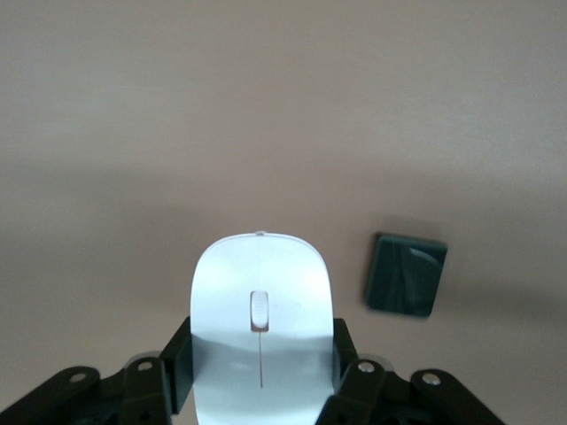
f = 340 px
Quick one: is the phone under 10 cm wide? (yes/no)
Yes.
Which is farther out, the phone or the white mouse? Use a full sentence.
In terms of distance to the camera, between the phone and the white mouse the larger belongs to the phone.
